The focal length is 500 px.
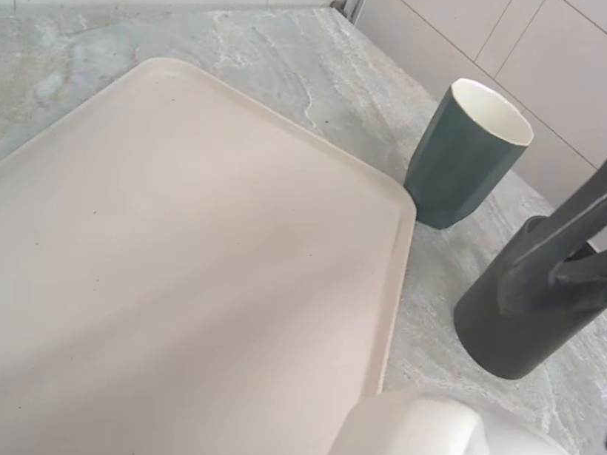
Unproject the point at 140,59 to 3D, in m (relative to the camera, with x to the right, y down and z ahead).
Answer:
(-0.141, -0.139, 0.472)

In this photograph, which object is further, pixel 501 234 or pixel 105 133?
pixel 501 234

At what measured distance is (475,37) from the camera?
0.671m

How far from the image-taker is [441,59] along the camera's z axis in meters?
0.713

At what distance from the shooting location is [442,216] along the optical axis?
454 mm

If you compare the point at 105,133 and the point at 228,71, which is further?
the point at 228,71

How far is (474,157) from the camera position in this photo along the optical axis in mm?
400

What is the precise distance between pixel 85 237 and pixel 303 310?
142 mm

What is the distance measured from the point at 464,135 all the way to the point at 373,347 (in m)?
0.179

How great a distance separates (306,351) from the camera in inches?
12.75

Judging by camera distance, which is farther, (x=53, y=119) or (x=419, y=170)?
(x=419, y=170)

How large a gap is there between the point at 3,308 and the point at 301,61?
15.82 inches

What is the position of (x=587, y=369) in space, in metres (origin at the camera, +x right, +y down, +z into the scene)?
(0.255, 0.120, 0.409)

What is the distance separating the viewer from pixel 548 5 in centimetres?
60.0

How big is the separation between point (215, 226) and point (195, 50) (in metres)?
0.223

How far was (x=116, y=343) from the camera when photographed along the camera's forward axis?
0.287m

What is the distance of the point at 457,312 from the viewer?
15.40 inches

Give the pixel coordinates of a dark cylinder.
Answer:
(510, 328)
